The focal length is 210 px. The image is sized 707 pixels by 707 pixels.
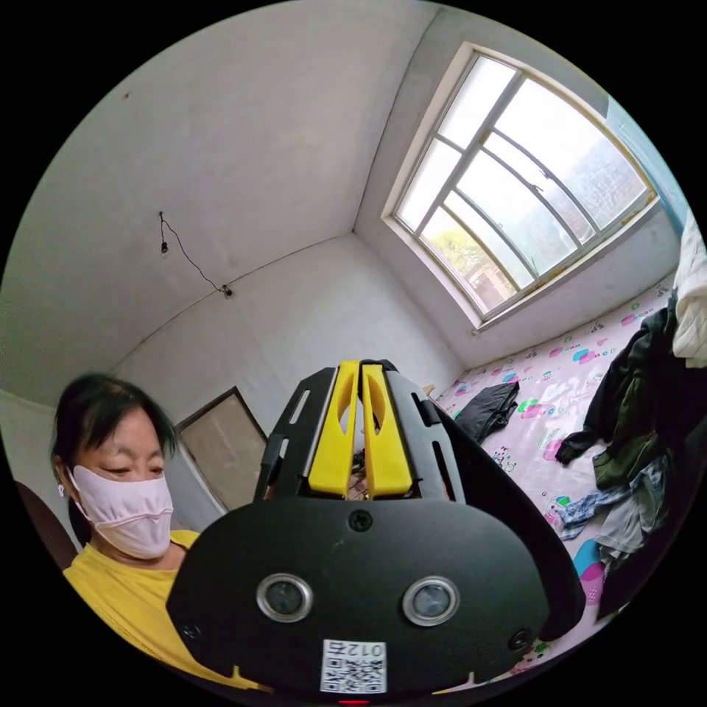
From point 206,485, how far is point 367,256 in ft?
11.082

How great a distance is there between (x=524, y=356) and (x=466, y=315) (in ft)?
2.591

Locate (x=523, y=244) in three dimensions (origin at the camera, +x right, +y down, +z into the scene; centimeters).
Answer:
(150.1, -104.3, 130.8)

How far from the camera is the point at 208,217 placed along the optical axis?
1272 millimetres

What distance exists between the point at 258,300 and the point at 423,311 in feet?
6.693

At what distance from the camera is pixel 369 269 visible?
8.486 ft

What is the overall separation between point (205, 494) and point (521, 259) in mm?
3838

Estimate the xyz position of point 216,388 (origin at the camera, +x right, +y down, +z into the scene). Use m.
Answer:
(-1.462, 0.288, 1.875)

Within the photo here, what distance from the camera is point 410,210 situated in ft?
6.740

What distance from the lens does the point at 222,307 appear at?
6.863ft

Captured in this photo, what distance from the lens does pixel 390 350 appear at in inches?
92.60

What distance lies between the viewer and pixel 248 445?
1825mm

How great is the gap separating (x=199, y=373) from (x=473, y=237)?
3198 mm

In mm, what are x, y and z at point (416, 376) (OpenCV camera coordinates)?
(703, 182, 2327)

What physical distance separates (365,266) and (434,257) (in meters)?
0.901

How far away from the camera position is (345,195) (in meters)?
1.995

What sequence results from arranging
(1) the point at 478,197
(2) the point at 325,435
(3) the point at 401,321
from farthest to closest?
(3) the point at 401,321 → (1) the point at 478,197 → (2) the point at 325,435

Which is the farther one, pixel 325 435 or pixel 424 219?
pixel 424 219

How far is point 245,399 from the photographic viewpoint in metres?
1.924

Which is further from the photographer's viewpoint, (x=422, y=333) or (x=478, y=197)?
(x=422, y=333)

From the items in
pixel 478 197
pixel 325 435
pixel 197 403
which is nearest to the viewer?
pixel 325 435

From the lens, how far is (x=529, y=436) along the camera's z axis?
772 mm

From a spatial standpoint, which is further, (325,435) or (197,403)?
(197,403)
